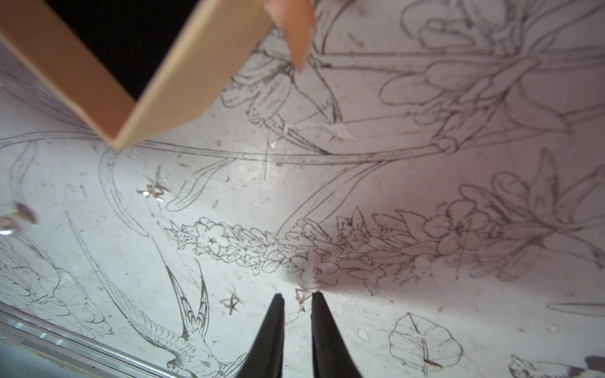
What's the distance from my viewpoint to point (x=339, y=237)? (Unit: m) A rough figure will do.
About 0.09 metres.
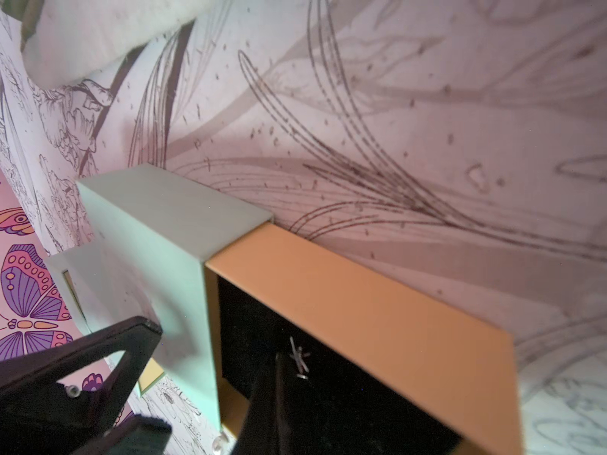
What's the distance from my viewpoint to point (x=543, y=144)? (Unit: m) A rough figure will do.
About 0.05 metres.
